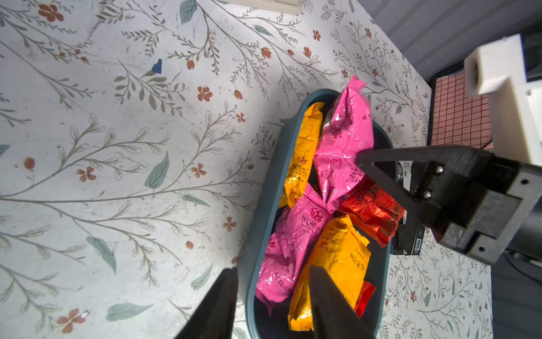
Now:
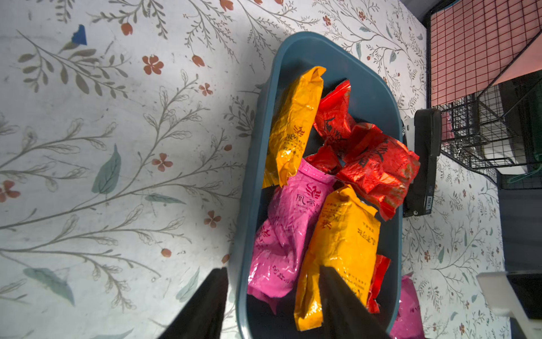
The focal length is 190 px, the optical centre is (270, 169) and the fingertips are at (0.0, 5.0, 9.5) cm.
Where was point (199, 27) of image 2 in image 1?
[242, 69]
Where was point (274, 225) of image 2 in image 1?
[280, 239]
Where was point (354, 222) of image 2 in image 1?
[348, 247]
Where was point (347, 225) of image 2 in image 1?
[342, 248]
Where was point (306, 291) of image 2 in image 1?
[301, 298]
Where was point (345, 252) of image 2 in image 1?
[337, 271]
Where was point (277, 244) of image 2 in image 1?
[280, 255]
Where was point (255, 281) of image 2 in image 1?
[259, 283]
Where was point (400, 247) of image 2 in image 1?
[386, 277]
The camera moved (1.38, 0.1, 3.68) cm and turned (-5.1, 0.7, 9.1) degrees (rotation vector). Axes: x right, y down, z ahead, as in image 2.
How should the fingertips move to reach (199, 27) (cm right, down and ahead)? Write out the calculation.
In image 1: (242, 69)
Lens distortion: small
Without the rotation = (242, 69) rotated by (5.1, -0.7, -9.1) degrees = (220, 52)
Disparity in y = 52 - 27 = 25 px
Pixels from centre = 52 - 169 = -117 px
Depth = (focal length · move down - pixels from centre · move ahead) / disparity = (190 · 0.1 - (-117) · 3.68) / 25 = (19 - (-430.56)) / 25 = 449.56 / 25 = 18.0 cm
Right of the camera ≈ -6.8 cm
Down from the camera ≈ -12.6 cm
From the fingertips = (right, down, depth) - fingertips = (-6.8, -12.6, 18.0) - (0.0, 5.0, 9.5) = (-6.8, -17.6, 8.5) cm
Would closing now pinch that exact spot? no
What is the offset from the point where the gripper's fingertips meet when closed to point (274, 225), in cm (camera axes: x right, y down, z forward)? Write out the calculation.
In image 1: (280, 239)
Lens distortion: small, but non-square pixels can throw off triangulation
Depth ≈ 16.8 cm
Right of the camera ≈ 0.3 cm
Down from the camera ≈ 4.7 cm
From the fingertips = (right, down, depth) - fingertips = (0.3, 4.7, 16.8) - (0.0, 5.0, 9.5) = (0.3, -0.3, 7.3) cm
Would closing now pinch that exact spot? no
